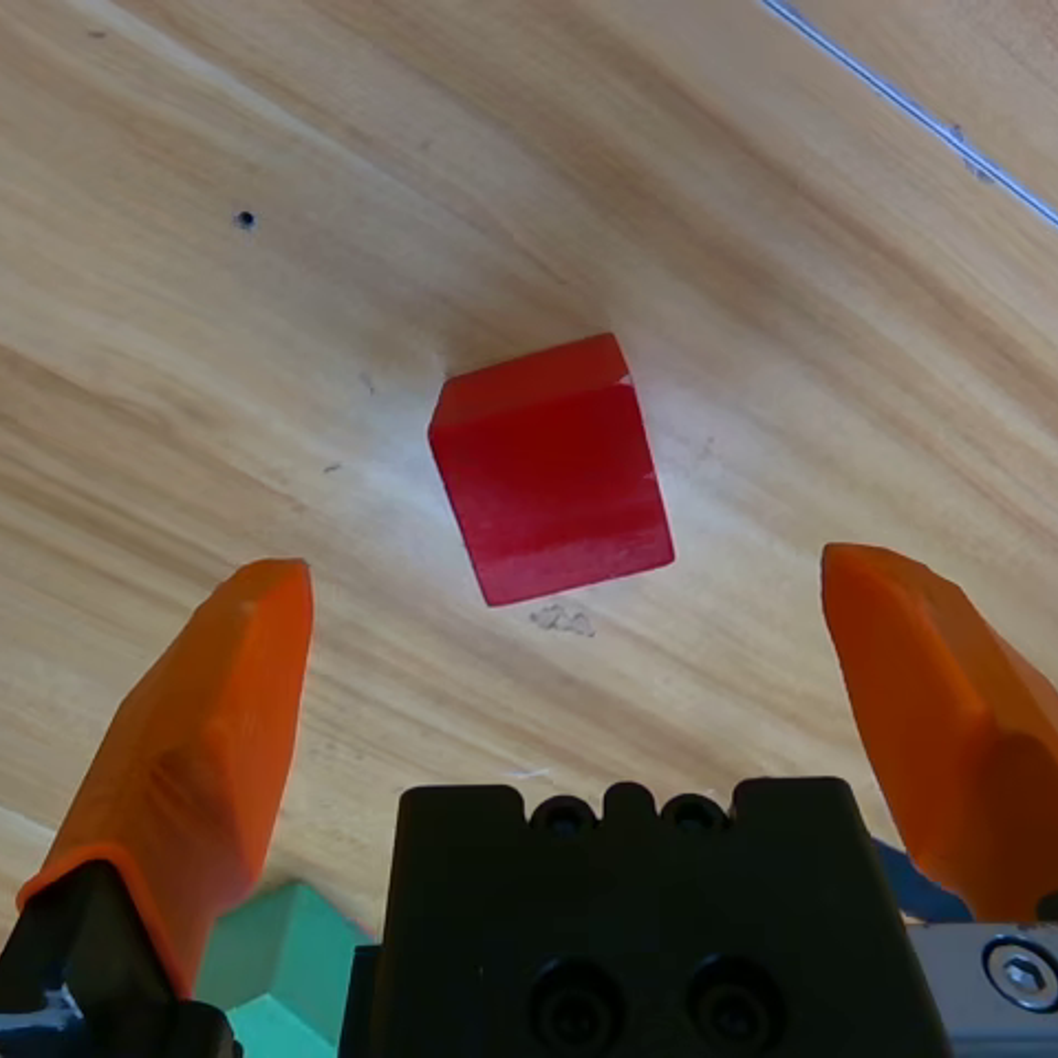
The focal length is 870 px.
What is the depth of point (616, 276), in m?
0.189
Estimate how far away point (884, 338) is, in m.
0.194
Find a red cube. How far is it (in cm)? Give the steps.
Position in the image: (541, 450)
Edges: (449, 502), (646, 445)
Size in pixels = sqrt((646 - 449)^2 + (502 - 445)^2) = 205 px
Physical size: about 3.9 cm
Distance from the camera = focal length * physical size / size in pixels = 870 * 3.9 / 205 = 16.6 cm
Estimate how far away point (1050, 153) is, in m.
0.177
